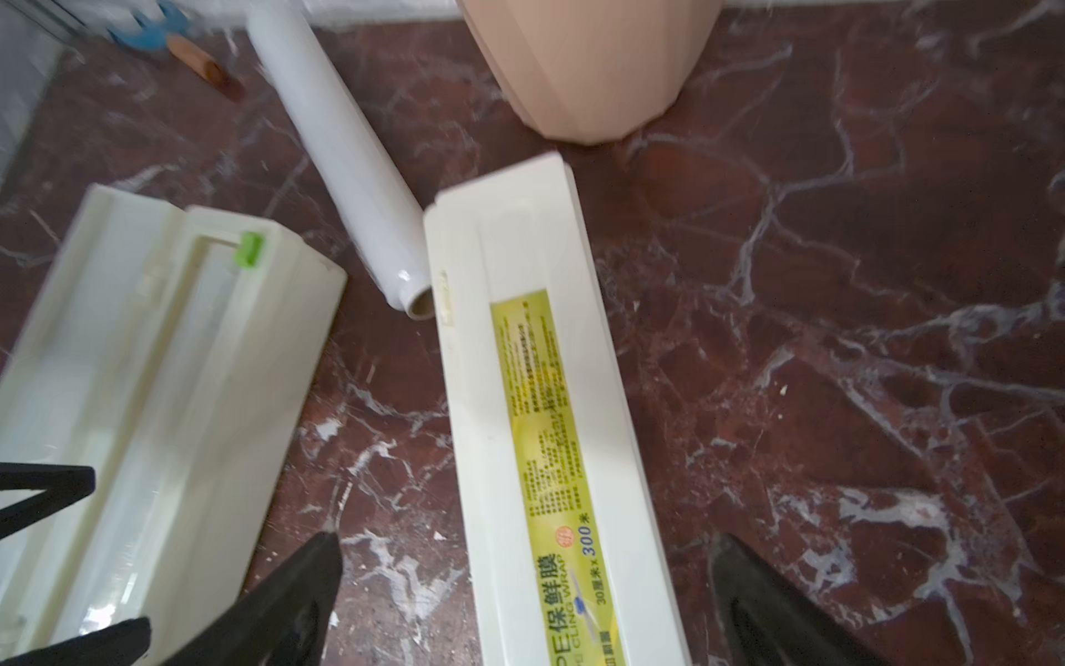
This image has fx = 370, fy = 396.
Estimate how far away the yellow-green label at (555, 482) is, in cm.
16.5
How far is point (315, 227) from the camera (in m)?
0.34
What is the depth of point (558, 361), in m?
0.18
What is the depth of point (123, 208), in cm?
28.4
